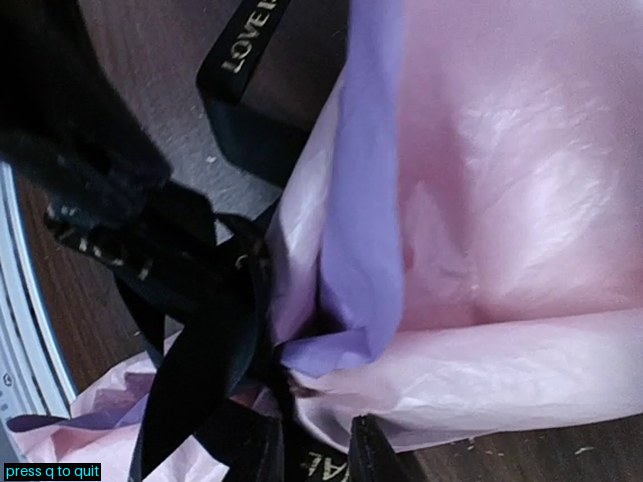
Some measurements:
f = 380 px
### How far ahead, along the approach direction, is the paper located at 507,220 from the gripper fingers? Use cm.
2.8 cm

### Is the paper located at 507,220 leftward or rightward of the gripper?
Right

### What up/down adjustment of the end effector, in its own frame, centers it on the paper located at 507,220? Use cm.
5.0 cm up

